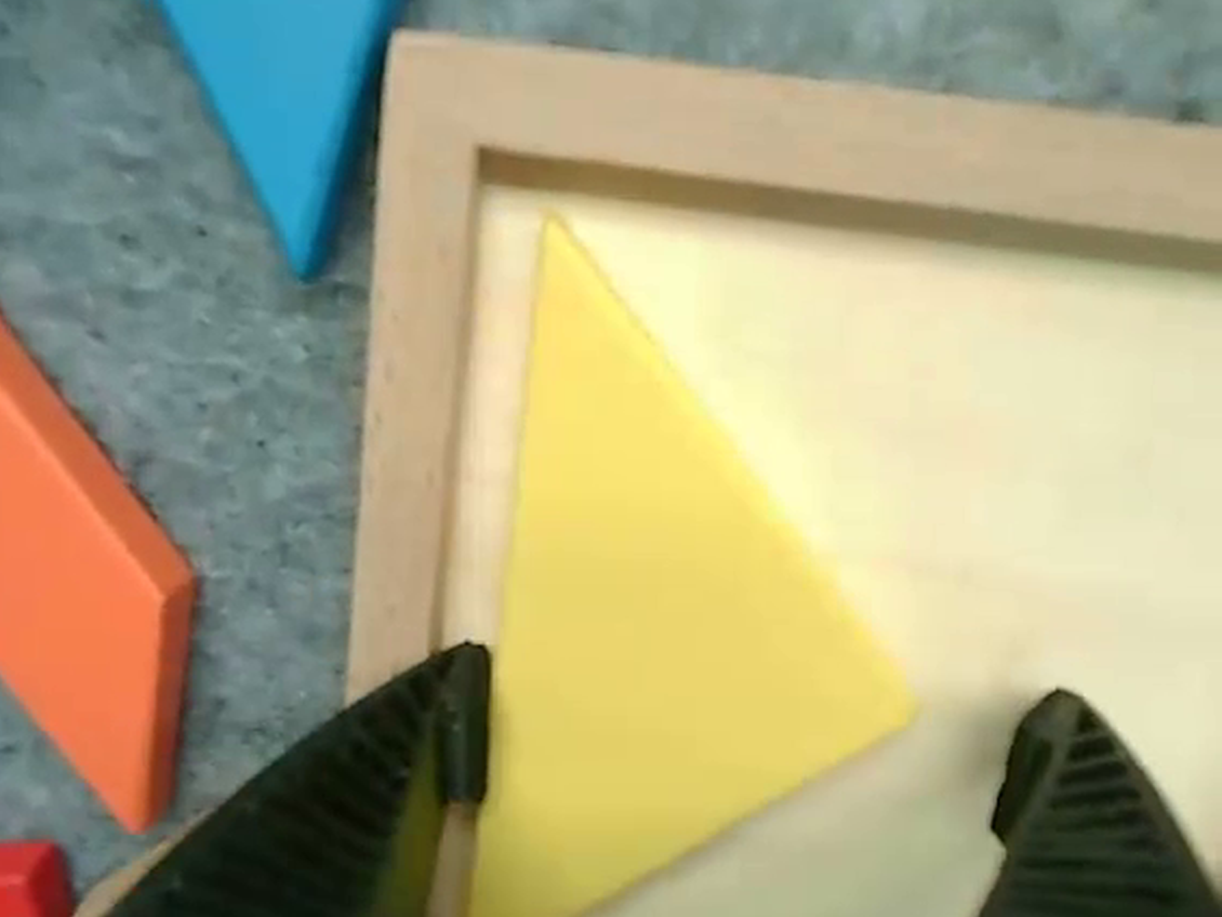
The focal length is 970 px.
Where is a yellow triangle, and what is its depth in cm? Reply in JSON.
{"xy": [662, 597], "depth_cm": 10.7}
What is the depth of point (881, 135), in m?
0.093
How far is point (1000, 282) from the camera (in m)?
0.102
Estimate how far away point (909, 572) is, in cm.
11.2
